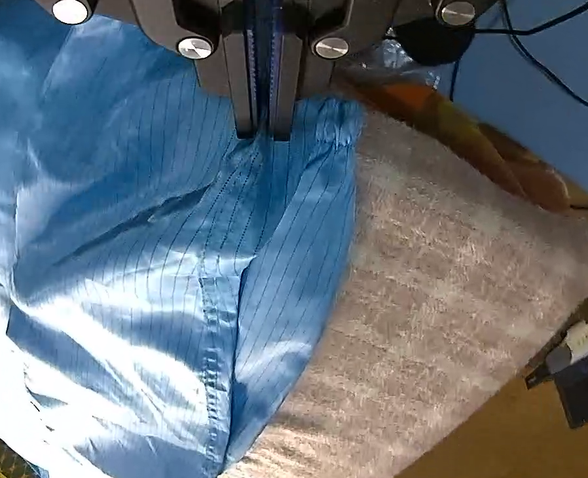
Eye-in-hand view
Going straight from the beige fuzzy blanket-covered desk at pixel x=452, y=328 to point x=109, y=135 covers 7.3 in.
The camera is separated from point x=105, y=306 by 7.4 in.
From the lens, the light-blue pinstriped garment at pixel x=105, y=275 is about 6.5 in away.
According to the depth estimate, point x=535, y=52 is 13.5 in from the camera.
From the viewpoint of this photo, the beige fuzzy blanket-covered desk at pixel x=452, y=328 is 7.5 in away.
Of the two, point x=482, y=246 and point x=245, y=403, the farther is point x=245, y=403.
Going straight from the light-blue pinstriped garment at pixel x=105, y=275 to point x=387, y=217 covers 5.0 in.
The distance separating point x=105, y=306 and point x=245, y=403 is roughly 3.8 in.
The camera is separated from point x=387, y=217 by 6.7 in.
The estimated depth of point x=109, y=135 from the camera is 6.3 in.
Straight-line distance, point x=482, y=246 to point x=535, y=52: 12.7 in.
